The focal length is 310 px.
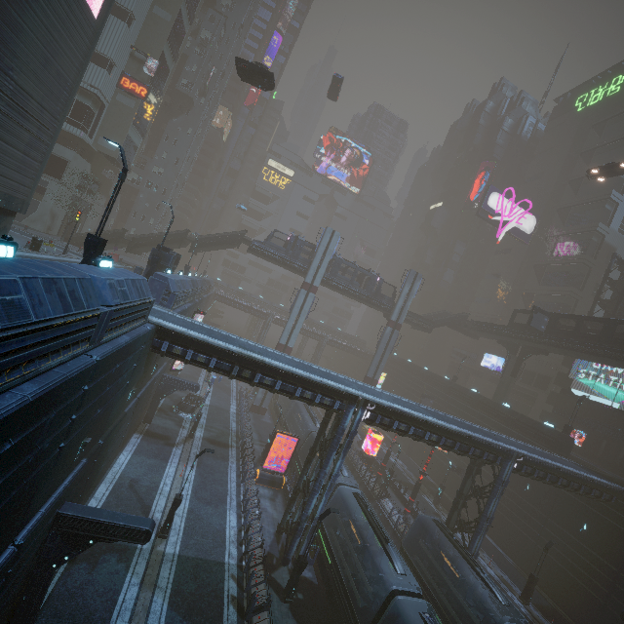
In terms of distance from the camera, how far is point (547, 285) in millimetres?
58188

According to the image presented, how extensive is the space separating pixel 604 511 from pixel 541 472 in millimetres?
9521

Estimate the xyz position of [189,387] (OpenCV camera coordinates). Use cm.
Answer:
(-1173, 724, 2991)

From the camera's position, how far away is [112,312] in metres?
10.2

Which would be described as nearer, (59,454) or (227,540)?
(59,454)

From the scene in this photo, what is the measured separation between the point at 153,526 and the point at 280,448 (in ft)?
77.8

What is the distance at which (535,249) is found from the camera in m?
62.9

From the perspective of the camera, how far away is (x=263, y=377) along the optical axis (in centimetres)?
1844

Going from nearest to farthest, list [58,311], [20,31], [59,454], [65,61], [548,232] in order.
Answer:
[58,311], [59,454], [20,31], [65,61], [548,232]

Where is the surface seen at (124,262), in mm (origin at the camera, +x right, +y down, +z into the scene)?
(-24758, -6495, 41156)

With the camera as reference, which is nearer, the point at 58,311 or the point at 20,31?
the point at 58,311

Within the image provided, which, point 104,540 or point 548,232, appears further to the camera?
point 548,232

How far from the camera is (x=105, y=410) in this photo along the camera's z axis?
12930 mm

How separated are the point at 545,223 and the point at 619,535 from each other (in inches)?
2219

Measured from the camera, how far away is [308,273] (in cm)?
4225

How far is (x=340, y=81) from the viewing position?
4556 cm

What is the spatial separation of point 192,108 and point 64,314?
6414 centimetres

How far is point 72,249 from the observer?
1270 inches

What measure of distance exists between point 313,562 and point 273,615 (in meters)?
4.89

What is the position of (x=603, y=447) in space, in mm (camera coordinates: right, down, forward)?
(35155, 16312, 37688)

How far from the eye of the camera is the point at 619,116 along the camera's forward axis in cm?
5794

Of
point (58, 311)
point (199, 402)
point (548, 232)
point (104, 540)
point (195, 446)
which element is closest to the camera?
point (58, 311)

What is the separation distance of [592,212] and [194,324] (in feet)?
231
